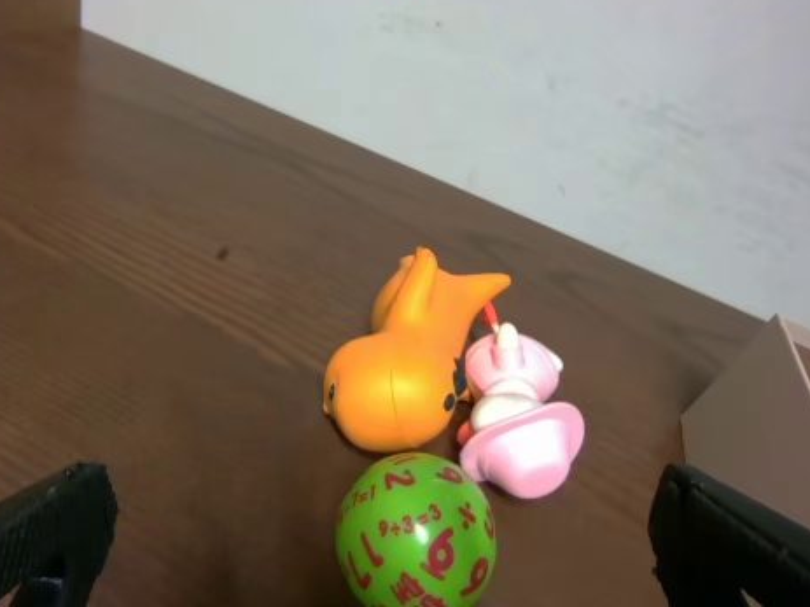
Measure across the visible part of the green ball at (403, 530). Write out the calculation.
Physical span ≈ 6.2 cm
Edges: (336, 530), (492, 530)
Span in the image = 492 - 336 = 156 px
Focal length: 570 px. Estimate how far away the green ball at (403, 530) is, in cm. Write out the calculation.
Distance = focal length × physical span / span in the image = 570 × 6.2 / 156 = 22.7 cm
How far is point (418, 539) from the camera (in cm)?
21.1
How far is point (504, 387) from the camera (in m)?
0.312
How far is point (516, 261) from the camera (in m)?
0.531
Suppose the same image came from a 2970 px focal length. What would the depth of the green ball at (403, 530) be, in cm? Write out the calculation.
Distance = focal length × physical span / span in the image = 2970 × 6.2 / 156 = 118.0 cm
